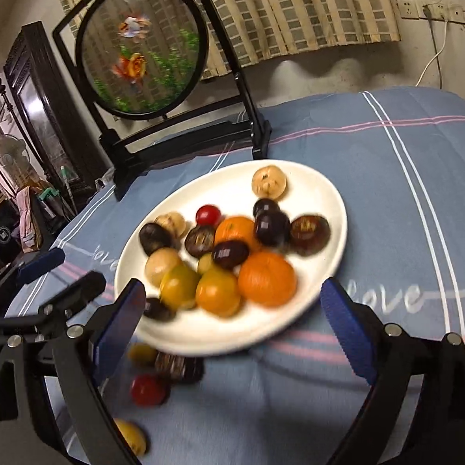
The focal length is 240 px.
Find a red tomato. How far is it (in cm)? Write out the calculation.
Pixel: (208, 214)
Edge pixels: (196, 214), (221, 216)
Apparent size = √((221 - 196)² + (216 - 214)²) = 25 px
Real size ≈ 3.0 cm
Depth = focal length × real size / apparent size = 240 × 3.0 / 25 = 28.8 cm
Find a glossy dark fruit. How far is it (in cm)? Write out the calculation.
Pixel: (309, 230)
Edge pixels: (290, 235), (330, 235)
Apparent size = 330 - 290 = 40 px
Real size ≈ 3.5 cm
Depth = focal length × real size / apparent size = 240 × 3.5 / 40 = 21.0 cm
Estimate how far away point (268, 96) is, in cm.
97.4
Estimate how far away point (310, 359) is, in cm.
14.7
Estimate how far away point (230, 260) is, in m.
0.191
